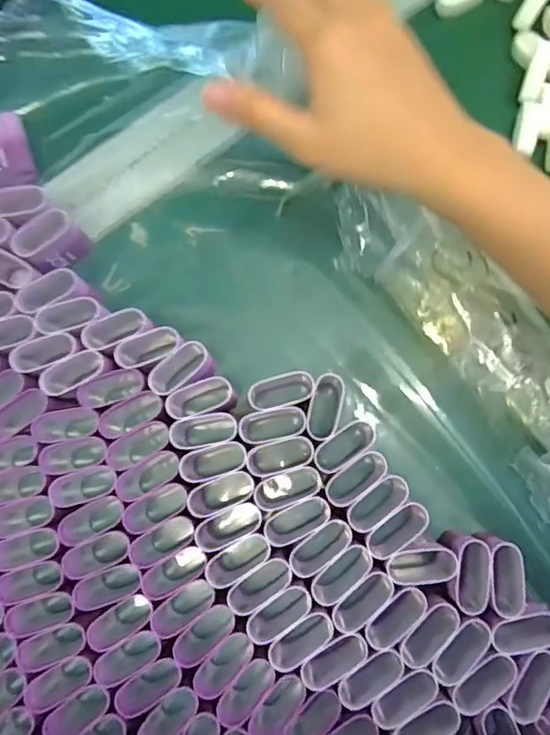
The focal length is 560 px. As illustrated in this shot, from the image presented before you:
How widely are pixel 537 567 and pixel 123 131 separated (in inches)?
14.26

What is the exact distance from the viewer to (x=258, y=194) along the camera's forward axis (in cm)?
34.0

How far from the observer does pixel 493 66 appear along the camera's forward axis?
36.3cm

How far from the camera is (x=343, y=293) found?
32.8 cm

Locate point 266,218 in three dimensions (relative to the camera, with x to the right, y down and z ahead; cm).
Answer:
(-0.5, -9.0, 33.7)

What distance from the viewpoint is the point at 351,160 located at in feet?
0.87

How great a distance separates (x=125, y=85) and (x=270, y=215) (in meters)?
0.14

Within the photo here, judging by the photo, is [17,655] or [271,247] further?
[271,247]

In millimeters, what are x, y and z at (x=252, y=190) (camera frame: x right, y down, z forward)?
(-14, -109, 342)

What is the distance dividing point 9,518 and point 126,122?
0.26 m

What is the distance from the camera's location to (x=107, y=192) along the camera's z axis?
0.35 metres

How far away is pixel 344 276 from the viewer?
32.7 cm

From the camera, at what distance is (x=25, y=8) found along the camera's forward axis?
1.128 ft

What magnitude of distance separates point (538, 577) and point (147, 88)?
1.259ft

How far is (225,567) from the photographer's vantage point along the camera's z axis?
316 millimetres

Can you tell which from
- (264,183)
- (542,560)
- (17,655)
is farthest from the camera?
(264,183)

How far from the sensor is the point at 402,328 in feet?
1.06

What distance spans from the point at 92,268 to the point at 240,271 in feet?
0.30

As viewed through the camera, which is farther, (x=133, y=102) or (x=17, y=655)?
(x=133, y=102)

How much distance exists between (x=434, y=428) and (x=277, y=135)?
0.588 ft

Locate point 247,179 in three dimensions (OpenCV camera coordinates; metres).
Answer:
(-0.017, -0.116, 0.344)

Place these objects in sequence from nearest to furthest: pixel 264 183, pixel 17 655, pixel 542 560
pixel 17 655, pixel 542 560, pixel 264 183
